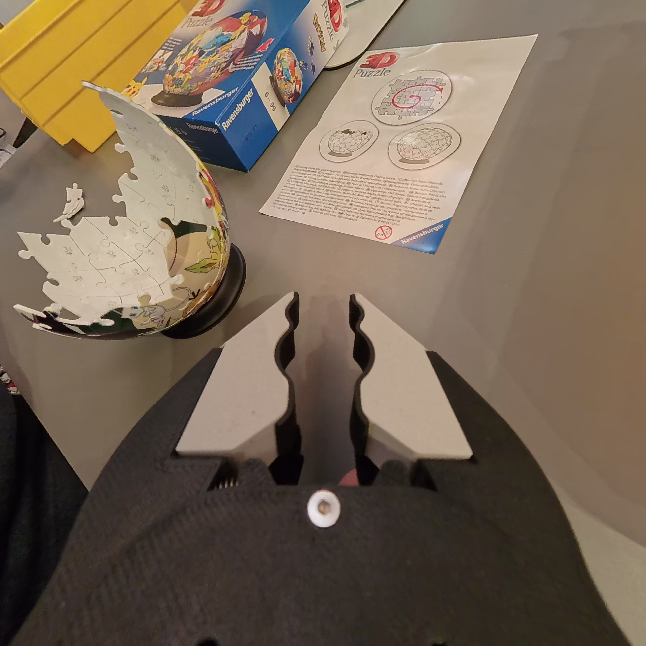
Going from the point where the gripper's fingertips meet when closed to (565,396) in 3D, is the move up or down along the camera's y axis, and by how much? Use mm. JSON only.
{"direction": "down", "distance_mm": 49}

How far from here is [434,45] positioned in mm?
245

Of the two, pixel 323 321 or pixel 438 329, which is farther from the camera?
pixel 323 321

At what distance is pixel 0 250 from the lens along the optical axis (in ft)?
1.18

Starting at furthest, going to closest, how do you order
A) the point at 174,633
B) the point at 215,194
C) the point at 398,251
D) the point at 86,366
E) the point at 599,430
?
the point at 86,366 → the point at 398,251 → the point at 215,194 → the point at 599,430 → the point at 174,633

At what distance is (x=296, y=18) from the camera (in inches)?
9.23

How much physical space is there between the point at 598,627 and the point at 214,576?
5.8 cm

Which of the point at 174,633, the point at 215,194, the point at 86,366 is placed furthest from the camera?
the point at 86,366

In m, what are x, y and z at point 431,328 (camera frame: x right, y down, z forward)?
(0.062, 0.003, 0.154)

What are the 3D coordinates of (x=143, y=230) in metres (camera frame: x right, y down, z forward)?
(-0.144, -0.074, 0.217)

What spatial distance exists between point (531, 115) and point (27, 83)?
0.51m

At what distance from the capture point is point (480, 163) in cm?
18.4

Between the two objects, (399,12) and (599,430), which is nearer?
(599,430)

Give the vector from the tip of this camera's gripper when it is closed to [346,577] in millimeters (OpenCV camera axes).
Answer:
(3, 54, -111)

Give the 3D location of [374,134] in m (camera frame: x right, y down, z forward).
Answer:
(0.043, -0.158, 0.226)

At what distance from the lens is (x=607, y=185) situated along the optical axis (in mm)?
153

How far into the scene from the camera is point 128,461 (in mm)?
60

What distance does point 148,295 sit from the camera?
0.439ft

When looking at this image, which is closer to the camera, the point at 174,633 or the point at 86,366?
the point at 174,633

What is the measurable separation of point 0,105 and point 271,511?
1.20 metres

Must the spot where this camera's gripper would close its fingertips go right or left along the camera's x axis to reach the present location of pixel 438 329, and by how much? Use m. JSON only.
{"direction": "right", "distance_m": 0.064}

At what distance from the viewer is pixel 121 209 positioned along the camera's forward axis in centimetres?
30.5

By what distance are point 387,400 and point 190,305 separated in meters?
0.13

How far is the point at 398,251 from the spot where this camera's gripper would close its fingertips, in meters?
0.06

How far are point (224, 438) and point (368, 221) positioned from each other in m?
0.17

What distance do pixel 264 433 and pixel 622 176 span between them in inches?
9.03

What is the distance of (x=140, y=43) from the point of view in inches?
13.97
